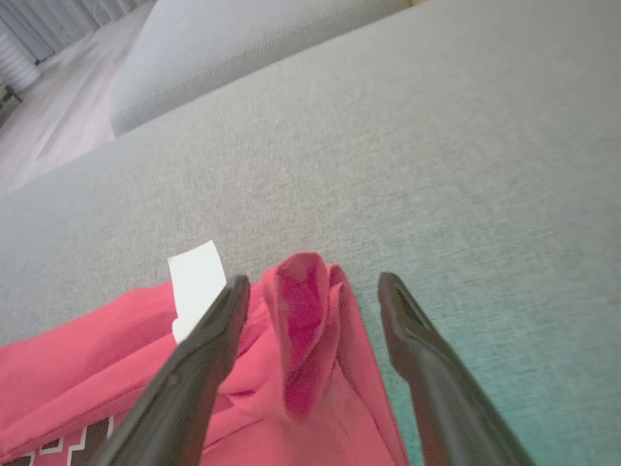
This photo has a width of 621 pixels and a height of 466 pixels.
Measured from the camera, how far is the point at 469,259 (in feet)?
0.490

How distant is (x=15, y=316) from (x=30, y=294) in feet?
0.060

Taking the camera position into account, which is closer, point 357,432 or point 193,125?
point 357,432

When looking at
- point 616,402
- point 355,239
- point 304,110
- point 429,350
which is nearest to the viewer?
point 429,350

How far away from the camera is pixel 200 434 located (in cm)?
6.7

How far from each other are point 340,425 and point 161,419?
0.080m

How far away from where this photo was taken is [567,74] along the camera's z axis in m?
0.203

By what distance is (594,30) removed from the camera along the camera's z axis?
0.226 meters

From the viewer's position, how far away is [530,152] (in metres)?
0.174

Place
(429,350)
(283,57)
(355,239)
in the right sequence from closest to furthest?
(429,350) < (355,239) < (283,57)

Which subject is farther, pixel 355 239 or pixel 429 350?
pixel 355 239

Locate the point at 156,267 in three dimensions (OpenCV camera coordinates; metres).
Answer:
(-0.100, 0.023, 0.205)

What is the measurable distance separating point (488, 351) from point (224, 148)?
23.1 centimetres

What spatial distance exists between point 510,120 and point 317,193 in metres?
0.122

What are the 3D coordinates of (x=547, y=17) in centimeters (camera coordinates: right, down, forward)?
(18.4, -16.8, 25.2)

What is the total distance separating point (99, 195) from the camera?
0.946ft

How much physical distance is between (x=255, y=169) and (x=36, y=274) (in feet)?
0.648

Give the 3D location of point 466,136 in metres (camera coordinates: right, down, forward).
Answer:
(0.093, -0.057, 0.194)

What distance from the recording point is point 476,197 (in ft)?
0.549

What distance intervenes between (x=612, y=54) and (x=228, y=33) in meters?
0.514

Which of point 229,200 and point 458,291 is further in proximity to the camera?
point 229,200

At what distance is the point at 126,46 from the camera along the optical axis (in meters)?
2.282

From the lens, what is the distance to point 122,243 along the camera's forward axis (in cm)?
23.1
